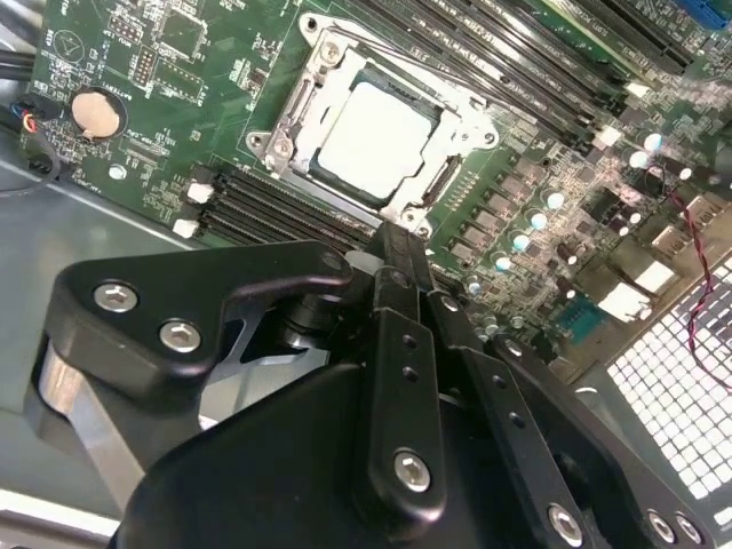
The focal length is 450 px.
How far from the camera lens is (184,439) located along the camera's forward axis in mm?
67

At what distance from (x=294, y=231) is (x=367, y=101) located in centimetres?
7.6

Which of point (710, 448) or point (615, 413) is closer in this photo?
point (710, 448)

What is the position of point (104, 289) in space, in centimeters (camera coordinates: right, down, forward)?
(-4.1, 0.3, 7.2)

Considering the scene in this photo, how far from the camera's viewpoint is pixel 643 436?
20.8 centimetres

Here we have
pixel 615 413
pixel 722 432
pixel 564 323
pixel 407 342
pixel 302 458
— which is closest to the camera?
pixel 302 458

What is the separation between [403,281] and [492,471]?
2.39 inches

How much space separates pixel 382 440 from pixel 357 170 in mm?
166

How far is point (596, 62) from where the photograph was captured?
0.20m

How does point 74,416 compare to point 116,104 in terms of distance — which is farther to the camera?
point 116,104

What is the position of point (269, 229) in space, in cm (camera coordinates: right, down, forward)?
(-4.9, -2.2, 23.5)

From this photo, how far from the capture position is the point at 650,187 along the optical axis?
0.22 metres

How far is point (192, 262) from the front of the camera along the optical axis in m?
0.09

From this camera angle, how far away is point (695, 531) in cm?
7.9

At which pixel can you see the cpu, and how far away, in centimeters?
(373, 133), 20.6 centimeters

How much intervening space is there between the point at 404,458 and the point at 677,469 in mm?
186

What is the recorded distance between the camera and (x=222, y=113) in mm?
207

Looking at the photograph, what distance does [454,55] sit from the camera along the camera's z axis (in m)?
0.20
